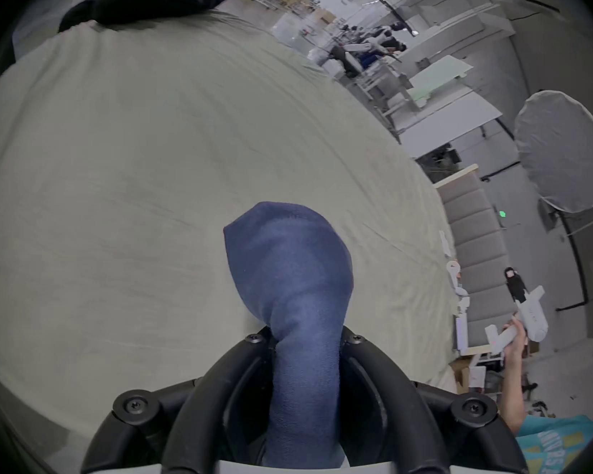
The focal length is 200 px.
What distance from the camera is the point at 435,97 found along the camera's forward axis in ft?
8.645

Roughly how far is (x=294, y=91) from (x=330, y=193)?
1.045 ft

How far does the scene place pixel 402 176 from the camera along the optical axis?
0.762 metres

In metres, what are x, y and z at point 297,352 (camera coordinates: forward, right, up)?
(0.080, 0.000, -0.050)

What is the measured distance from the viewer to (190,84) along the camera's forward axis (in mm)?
254

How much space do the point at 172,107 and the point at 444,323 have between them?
985mm

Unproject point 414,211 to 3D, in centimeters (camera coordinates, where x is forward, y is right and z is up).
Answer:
(71.0, 45.9, 10.3)

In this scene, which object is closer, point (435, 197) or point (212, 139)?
point (212, 139)

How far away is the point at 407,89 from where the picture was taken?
8.918ft

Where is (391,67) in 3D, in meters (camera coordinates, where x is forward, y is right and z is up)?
(2.719, 1.754, 3.242)

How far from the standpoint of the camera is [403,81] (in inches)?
102.45

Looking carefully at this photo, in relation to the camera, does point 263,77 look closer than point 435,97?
Yes

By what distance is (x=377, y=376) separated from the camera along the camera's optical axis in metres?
0.062

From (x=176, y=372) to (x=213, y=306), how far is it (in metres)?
0.077

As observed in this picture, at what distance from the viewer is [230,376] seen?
2.52 inches

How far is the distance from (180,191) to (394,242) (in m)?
0.485

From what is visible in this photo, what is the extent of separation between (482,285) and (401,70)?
5.493 meters

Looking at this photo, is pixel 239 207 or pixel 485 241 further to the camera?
pixel 485 241

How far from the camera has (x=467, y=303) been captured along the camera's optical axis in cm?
79.8

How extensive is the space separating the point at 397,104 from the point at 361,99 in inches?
41.55

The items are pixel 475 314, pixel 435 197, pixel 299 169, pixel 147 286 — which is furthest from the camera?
pixel 435 197

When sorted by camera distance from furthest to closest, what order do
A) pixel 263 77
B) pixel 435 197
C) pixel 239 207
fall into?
pixel 435 197
pixel 263 77
pixel 239 207

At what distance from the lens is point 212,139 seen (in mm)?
252
